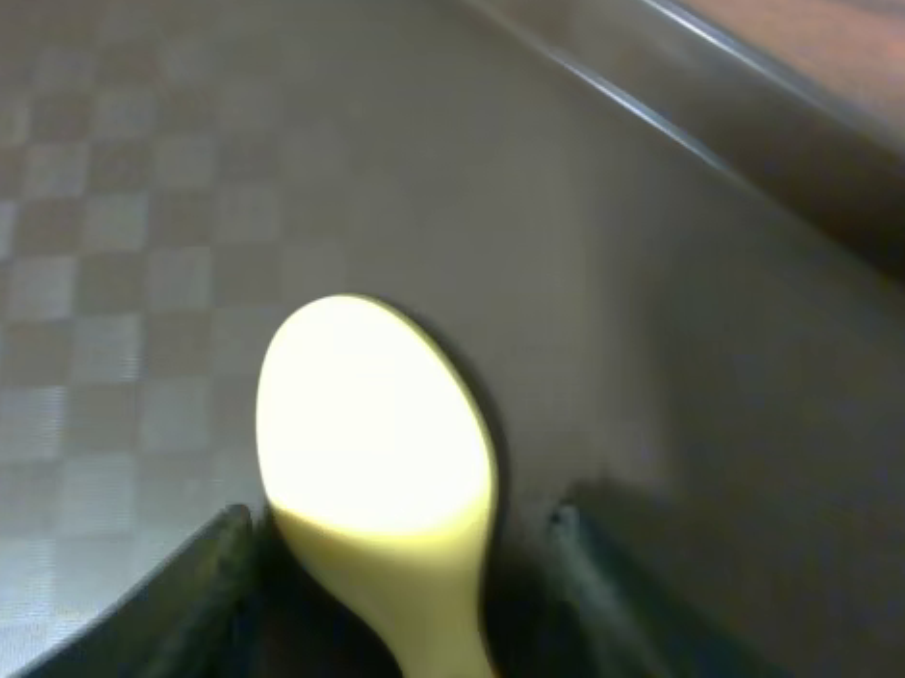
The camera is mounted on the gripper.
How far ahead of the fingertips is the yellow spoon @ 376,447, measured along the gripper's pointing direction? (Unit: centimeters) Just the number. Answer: 1
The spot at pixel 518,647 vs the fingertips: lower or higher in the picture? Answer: lower
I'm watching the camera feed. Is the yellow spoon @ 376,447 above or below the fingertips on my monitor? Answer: above
